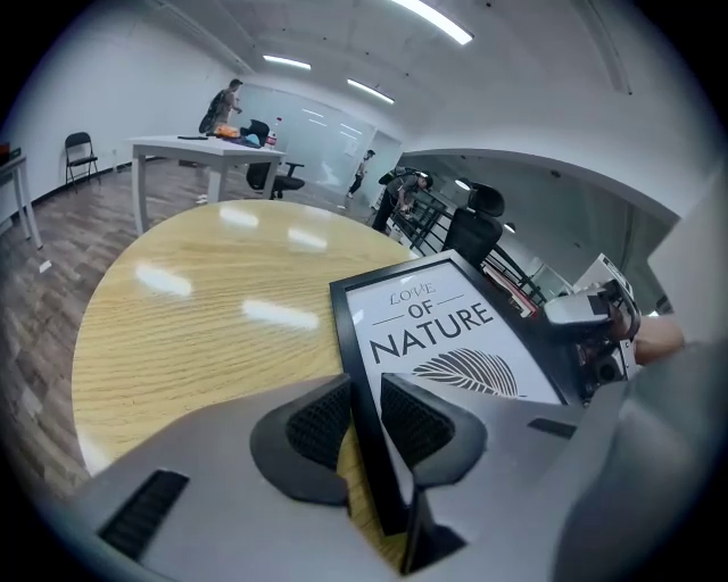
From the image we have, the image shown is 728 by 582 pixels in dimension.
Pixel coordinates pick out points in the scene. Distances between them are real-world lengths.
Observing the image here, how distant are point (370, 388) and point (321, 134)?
6.07m

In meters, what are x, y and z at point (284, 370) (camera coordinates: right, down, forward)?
(-0.056, 0.056, 0.108)

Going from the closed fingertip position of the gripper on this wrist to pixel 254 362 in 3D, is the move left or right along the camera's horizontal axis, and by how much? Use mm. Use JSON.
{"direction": "left", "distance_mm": 84}

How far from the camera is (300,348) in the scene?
127 mm

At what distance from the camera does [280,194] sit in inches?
69.13

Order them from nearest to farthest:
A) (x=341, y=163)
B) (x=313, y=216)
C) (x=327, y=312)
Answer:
1. (x=327, y=312)
2. (x=313, y=216)
3. (x=341, y=163)

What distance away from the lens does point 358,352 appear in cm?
13.7

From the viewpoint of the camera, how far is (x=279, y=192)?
1.73 metres

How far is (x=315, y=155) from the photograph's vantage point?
424.3 cm

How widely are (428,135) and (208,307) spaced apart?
544.7cm

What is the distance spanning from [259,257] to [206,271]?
62 millimetres

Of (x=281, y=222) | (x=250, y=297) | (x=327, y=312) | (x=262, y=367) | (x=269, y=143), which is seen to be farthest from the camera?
(x=269, y=143)

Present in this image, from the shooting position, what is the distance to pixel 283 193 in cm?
270.2

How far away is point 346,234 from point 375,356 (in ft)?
0.92

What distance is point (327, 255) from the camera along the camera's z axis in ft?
0.83

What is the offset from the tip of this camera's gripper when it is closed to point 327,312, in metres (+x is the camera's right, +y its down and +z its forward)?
(-0.046, -0.032, 0.057)

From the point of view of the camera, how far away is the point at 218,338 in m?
0.10

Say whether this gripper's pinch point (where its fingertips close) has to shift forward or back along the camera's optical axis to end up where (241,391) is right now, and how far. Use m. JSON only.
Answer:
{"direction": "back", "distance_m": 0.027}

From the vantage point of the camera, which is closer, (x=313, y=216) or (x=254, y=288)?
(x=254, y=288)

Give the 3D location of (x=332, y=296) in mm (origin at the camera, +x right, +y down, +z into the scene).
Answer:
(-34, 6, 179)

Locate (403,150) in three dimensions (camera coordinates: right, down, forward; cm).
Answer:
(118.0, -432.6, 439.5)

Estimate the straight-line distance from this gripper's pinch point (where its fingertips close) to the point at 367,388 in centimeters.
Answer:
2.2

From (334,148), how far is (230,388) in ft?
19.64

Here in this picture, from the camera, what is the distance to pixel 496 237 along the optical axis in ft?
2.66

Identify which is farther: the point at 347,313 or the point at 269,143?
the point at 269,143

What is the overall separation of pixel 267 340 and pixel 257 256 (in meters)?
0.11

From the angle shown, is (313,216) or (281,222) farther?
(313,216)
